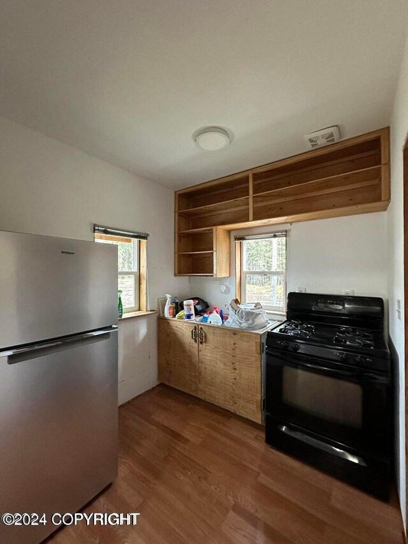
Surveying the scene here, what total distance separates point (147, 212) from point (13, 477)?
233 centimetres

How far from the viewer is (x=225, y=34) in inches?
40.9

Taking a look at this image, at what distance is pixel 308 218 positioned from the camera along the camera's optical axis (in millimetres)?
2223

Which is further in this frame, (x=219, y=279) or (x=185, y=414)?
(x=219, y=279)

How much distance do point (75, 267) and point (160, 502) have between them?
1557 mm

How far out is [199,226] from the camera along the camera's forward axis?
318cm

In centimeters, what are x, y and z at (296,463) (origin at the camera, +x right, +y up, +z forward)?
(70, -145, 171)

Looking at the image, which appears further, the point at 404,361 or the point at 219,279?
the point at 219,279

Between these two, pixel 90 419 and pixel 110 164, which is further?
pixel 110 164

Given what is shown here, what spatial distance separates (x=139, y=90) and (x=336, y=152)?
1.65 m

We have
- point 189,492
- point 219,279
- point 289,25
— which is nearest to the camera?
point 289,25

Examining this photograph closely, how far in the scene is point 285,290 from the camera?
2488mm

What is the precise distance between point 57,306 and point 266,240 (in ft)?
7.13

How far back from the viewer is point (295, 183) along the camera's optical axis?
2.31 m

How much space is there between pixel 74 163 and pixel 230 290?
210 cm

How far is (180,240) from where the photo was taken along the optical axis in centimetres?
309

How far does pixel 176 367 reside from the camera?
2680mm

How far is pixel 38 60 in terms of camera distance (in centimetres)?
116

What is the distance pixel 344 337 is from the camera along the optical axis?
1.75 m

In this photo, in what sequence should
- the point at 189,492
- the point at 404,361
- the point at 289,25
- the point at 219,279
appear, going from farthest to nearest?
the point at 219,279
the point at 189,492
the point at 404,361
the point at 289,25

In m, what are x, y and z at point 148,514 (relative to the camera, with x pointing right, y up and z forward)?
(-0.33, -1.45, 1.35)

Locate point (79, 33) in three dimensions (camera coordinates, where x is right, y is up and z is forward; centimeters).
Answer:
(-57, 109, 103)

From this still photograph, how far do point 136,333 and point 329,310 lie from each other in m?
2.02
